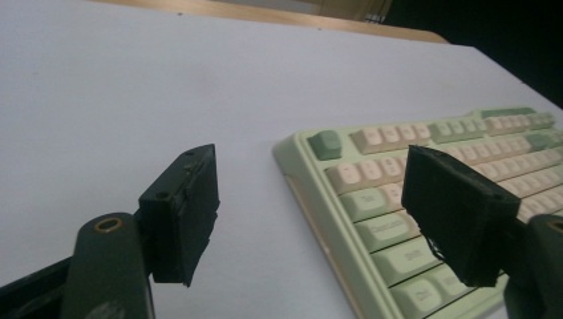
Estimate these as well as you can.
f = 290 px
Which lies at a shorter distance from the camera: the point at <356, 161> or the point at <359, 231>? point at <359, 231>
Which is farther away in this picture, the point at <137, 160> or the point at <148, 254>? point at <137, 160>
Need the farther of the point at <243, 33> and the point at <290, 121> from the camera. point at <243, 33>
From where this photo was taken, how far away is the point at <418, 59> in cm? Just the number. 46.1
